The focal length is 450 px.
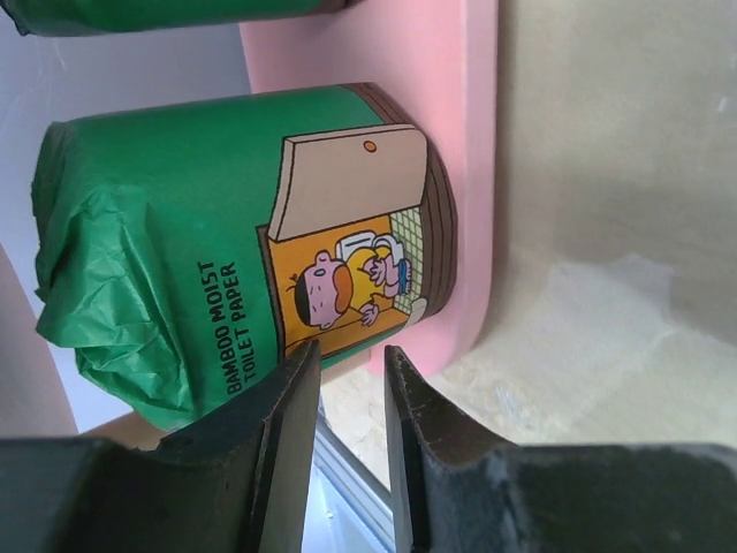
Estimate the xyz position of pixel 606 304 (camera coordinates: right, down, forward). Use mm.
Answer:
(83, 9, 160)

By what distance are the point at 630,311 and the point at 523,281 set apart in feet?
0.147

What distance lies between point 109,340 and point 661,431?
0.180 meters

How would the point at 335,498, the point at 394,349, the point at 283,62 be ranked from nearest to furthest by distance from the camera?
the point at 394,349 → the point at 283,62 → the point at 335,498

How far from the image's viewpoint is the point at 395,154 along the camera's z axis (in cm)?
15.3

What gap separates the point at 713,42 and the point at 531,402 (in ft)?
0.498

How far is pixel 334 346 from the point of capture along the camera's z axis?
0.152m

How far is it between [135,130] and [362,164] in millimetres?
66

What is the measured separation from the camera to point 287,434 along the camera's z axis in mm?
90

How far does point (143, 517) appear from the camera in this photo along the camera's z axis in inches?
1.62

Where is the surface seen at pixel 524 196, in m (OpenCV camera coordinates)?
(0.058, -0.032, 0.173)

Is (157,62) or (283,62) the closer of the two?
(283,62)

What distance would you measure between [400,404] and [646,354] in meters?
0.107

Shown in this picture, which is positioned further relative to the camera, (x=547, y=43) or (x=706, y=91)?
(x=547, y=43)

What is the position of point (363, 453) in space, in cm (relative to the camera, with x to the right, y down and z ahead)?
(-1.2, 16.1, 41.6)

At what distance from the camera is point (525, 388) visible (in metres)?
0.209

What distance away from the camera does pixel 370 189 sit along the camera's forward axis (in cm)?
14.6

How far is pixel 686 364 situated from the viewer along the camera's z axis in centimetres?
14.3

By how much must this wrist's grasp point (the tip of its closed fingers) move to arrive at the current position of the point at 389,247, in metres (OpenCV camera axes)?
(0.013, -0.036, 0.004)

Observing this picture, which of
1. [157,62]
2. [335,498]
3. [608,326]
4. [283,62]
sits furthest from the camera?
[335,498]

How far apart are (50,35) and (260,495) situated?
0.475 feet

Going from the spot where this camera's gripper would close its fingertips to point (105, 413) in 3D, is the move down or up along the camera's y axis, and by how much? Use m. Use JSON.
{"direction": "down", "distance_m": 0.085}

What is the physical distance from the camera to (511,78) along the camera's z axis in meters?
0.161

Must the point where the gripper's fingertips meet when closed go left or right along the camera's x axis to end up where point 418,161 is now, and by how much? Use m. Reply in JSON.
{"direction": "right", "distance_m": 0.023}

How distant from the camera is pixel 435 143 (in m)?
0.164

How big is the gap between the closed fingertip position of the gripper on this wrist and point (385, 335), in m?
0.025

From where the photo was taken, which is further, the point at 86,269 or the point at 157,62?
the point at 157,62
